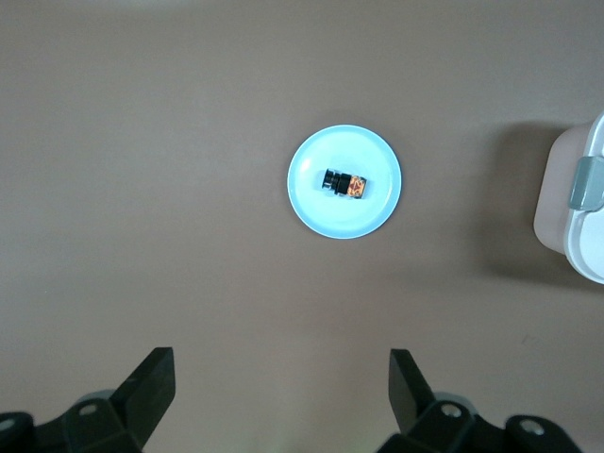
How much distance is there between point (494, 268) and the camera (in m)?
0.613

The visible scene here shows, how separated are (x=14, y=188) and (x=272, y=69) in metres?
0.528

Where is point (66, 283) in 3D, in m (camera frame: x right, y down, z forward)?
(-0.455, 0.101, 0.692)

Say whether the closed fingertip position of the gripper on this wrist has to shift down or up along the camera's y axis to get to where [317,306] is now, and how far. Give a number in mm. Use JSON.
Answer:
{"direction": "down", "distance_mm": 72}

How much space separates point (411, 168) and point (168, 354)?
539mm

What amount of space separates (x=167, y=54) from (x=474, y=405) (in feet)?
2.675

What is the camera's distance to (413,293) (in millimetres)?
632

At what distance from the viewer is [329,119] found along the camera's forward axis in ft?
1.996

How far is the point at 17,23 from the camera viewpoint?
0.635 meters

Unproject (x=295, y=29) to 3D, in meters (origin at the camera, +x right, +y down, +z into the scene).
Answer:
(-0.015, -0.328, 0.594)

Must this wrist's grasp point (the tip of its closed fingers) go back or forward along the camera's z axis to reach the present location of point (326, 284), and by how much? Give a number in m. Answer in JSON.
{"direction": "forward", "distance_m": 0.481}

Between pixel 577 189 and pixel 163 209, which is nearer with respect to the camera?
pixel 577 189

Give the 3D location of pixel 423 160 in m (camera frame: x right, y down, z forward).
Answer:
(0.195, -0.115, 0.603)

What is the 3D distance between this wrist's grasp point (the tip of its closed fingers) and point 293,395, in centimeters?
57.1

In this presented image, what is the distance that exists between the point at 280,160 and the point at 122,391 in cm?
53.6

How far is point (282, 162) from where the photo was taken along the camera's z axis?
2.051ft

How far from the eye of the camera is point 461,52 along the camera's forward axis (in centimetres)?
57.5

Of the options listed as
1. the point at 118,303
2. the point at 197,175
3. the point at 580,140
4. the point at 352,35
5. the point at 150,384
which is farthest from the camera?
the point at 118,303

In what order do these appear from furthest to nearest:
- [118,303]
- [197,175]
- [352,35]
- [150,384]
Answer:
1. [118,303]
2. [197,175]
3. [352,35]
4. [150,384]

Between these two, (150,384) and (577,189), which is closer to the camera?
(150,384)

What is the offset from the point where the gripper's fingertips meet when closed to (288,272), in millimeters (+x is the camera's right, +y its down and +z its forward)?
(-19, 12, 485)

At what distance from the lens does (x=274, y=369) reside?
2.216 feet

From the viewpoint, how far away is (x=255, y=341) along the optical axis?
672mm

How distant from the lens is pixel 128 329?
0.693 metres

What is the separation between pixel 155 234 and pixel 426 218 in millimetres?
479

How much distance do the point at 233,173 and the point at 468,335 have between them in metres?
0.496

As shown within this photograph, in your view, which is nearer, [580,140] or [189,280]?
[580,140]
